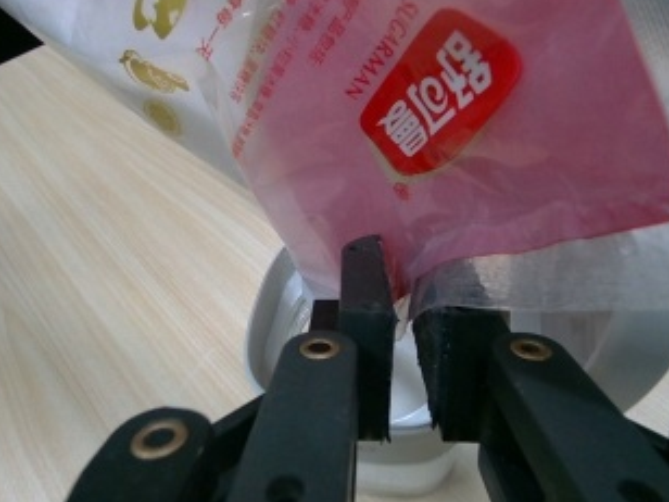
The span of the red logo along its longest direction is 3 cm.
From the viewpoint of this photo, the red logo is 7 cm away.
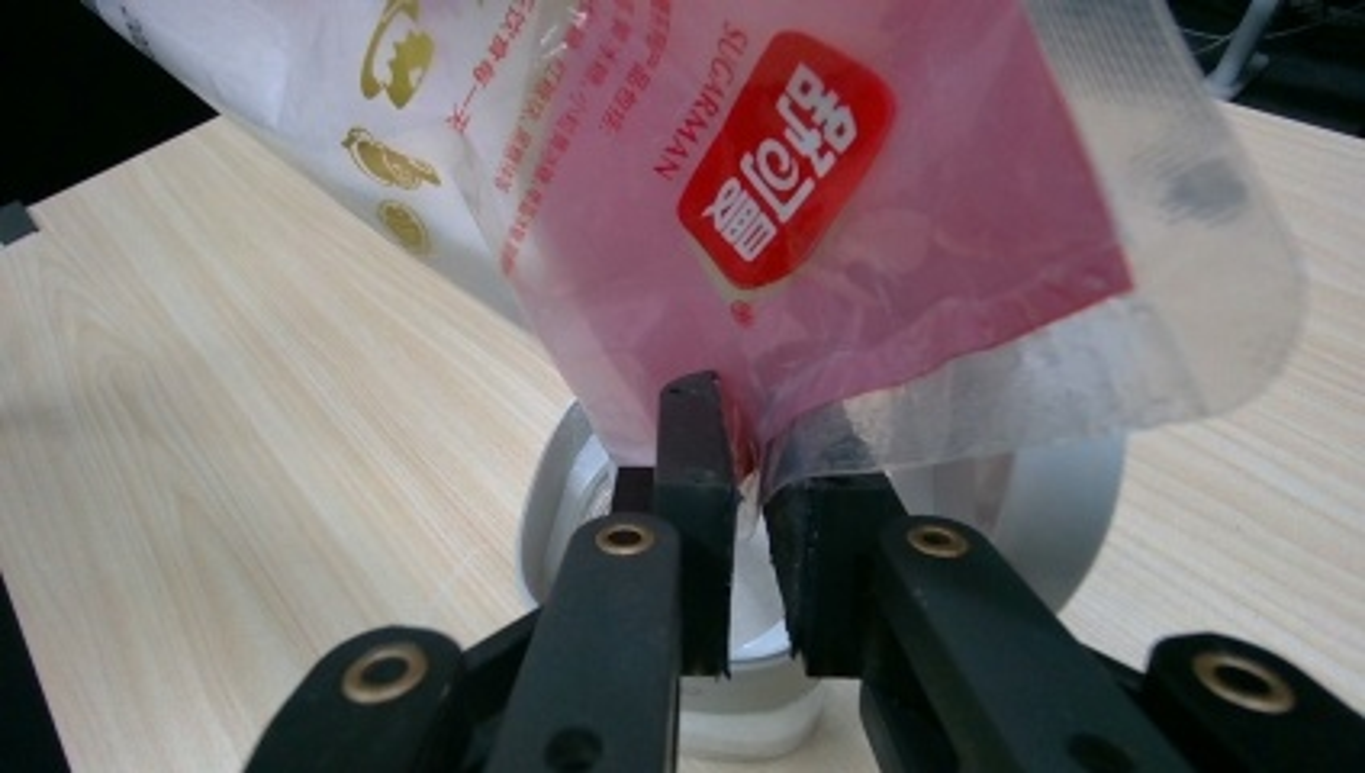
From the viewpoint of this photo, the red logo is 7 cm away.
